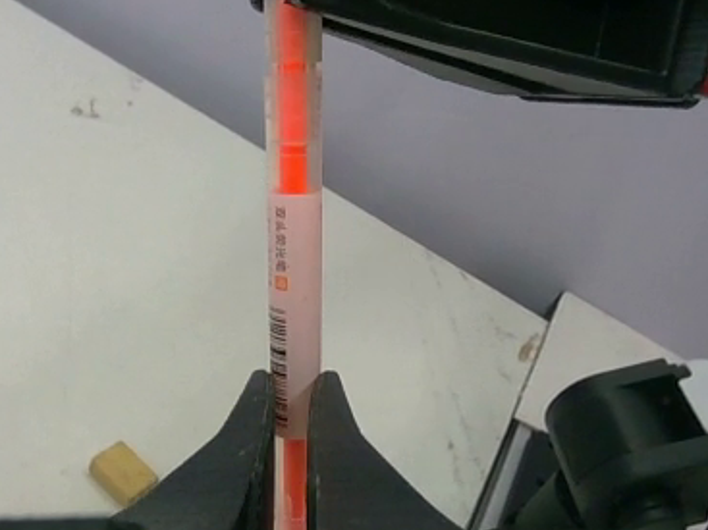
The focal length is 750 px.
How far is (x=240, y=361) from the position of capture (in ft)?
1.656

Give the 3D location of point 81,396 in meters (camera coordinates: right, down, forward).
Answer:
(-0.161, 0.078, 0.437)

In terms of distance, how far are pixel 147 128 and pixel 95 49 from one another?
7.24 inches

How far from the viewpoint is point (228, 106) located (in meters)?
0.760

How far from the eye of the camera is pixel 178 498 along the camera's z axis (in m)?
0.084

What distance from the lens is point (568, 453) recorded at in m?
0.389

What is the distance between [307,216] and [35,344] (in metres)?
0.375

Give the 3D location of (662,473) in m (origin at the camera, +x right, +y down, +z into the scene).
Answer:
(0.145, 0.098, 0.352)

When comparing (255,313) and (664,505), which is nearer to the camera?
(664,505)

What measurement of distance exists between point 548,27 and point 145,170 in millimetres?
527

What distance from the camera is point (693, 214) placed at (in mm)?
629

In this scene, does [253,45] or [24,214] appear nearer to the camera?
[24,214]

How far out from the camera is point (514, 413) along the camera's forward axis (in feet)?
1.851

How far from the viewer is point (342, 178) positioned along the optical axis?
74.3 cm

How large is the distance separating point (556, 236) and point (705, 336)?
15.7cm

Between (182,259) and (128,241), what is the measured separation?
0.135ft

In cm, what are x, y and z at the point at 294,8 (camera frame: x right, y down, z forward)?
(-1.0, -4.2, 12.5)

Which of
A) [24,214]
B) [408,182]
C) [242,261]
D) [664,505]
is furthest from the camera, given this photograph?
[408,182]

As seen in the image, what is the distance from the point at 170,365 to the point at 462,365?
0.229 m

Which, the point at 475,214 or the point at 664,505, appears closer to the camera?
the point at 664,505

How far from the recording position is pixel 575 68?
14.3cm

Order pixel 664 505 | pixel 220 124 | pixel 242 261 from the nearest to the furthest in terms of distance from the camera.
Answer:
pixel 664 505 → pixel 242 261 → pixel 220 124

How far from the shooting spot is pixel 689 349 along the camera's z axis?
0.679 m
